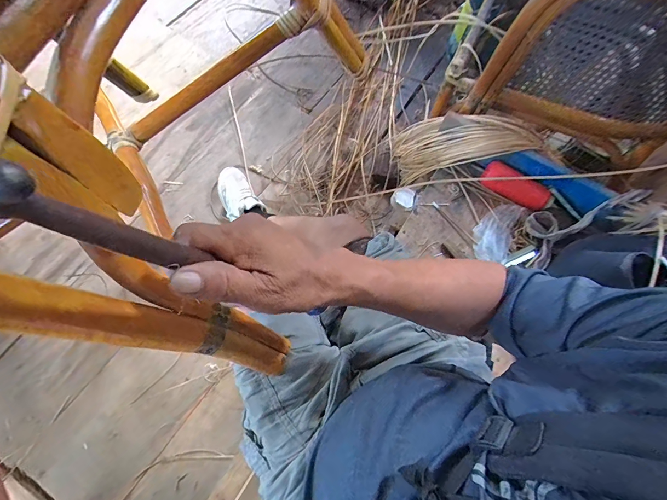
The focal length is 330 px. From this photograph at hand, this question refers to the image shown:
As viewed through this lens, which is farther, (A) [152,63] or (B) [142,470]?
(A) [152,63]

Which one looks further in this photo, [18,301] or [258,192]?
[258,192]

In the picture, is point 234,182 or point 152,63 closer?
point 234,182

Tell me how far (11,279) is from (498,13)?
1285 mm

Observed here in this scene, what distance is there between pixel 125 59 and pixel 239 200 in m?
0.698

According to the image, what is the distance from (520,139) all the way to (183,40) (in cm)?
114.8

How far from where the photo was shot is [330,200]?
0.965 meters

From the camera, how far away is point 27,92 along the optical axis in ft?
0.485

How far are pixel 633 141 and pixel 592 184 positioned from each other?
238 millimetres

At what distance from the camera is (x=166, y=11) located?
3.942 ft

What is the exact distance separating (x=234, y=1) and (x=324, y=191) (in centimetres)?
89.9

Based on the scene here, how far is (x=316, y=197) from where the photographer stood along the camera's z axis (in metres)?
1.006

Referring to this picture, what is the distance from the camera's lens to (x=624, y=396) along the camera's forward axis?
20.8cm

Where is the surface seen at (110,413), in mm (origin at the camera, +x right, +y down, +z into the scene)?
(-520, 382, 778)

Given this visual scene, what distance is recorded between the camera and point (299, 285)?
0.715 feet

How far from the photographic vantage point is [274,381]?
0.423m

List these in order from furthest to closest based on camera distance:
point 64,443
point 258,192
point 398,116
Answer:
point 398,116 > point 258,192 > point 64,443

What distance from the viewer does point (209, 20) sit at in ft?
4.029

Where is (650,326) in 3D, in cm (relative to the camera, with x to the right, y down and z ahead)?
(21.1, 5.1, 22.2)

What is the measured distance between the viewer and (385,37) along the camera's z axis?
4.242ft

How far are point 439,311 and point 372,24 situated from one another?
55.53 inches

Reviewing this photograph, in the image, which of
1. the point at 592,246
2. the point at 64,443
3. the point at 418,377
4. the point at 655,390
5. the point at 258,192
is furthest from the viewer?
the point at 258,192

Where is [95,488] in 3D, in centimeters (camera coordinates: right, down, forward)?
(-53.0, 53.1, 74.1)
